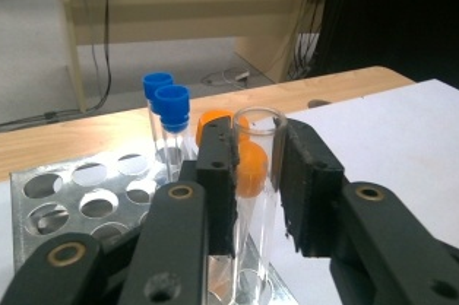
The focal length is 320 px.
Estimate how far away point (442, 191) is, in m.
0.313
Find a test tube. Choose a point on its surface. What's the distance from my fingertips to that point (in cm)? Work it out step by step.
Where the fingertips would meet: pixel (249, 145), depth ≈ 11.2 cm
Test tube: pixel (171, 94), depth ≈ 15.6 cm
Ahead = object depth - fingertip depth = 15.6 - 11.2 = 4.4 cm
Right of the fingertips ≈ -3.4 cm
Down from the fingertips ≈ -2.4 cm
Distance = sqrt(ahead^2 + right^2 + down^2) = sqrt(4.4^2 + (-3.4)^2 + (-2.4)^2) = 6.1 cm
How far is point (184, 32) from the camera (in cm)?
154.6
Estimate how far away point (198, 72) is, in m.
2.029
